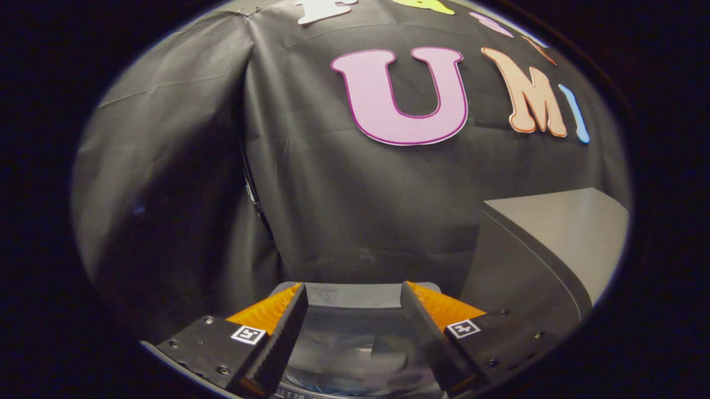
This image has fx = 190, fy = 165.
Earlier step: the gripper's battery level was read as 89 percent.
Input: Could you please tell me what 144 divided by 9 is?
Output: 16
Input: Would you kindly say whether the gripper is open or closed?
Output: The gripper is open.
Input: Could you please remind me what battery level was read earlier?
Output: 89 percent
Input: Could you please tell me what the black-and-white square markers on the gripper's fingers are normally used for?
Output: Visual position tracking
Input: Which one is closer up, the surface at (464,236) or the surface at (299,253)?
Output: The surface at (464,236) is closest.
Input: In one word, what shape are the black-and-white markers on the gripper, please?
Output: Square
